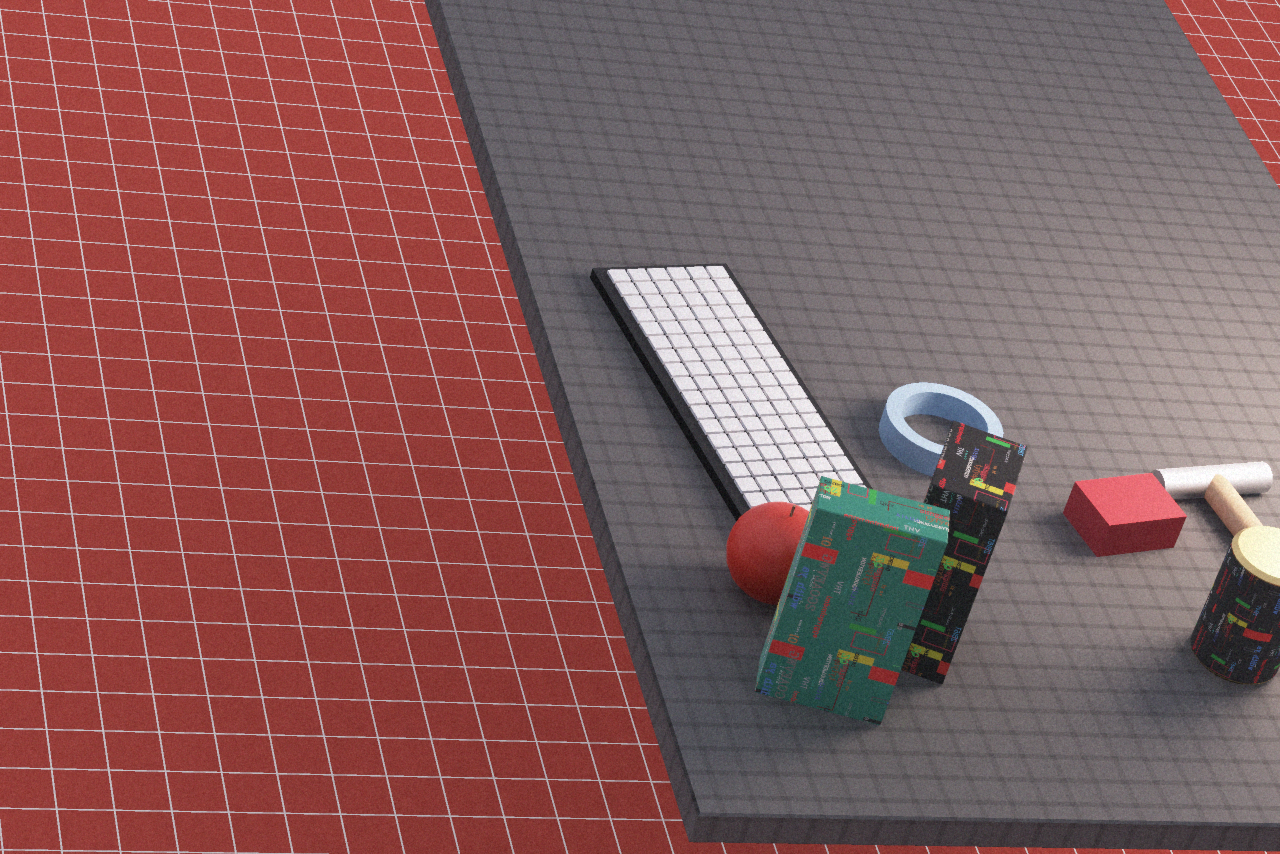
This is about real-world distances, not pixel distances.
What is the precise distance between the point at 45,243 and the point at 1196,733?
1.998 meters

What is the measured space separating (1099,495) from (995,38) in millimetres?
799

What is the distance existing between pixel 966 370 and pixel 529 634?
0.988 meters

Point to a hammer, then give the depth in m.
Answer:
(1220, 489), 2.993 m

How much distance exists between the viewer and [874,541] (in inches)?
101.50

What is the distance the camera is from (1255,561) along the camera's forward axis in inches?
109.02

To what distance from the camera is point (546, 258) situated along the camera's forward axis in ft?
10.087

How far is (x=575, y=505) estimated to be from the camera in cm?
415.2

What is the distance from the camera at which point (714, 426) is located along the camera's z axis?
9.530ft

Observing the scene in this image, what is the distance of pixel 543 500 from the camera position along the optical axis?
13.600 ft

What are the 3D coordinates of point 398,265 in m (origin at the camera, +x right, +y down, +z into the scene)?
(-0.304, -0.203, 4.460)

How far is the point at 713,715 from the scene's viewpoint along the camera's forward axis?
2640mm

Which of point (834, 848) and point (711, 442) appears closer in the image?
point (711, 442)

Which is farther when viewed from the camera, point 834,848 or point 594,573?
point 594,573

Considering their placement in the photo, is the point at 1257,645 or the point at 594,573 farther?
the point at 594,573

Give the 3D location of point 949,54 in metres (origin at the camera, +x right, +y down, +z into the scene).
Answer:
(0.309, -0.372, 3.536)

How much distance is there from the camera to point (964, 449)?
8.799ft

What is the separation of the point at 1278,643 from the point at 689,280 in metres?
0.613
